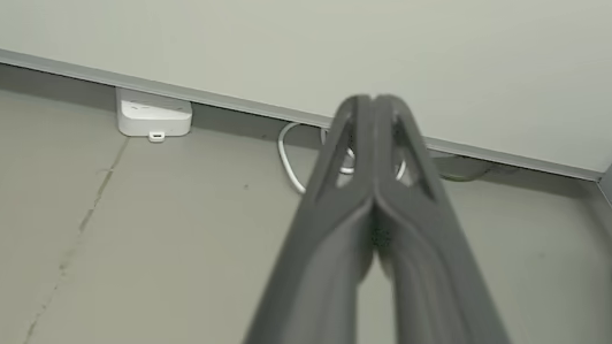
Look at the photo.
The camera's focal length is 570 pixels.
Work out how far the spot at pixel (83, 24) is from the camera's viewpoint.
~0.705 m
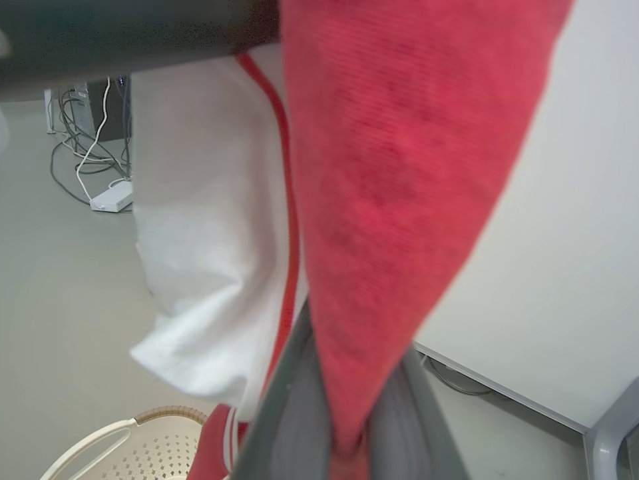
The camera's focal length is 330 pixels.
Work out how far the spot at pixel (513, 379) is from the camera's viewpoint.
~0.583 m
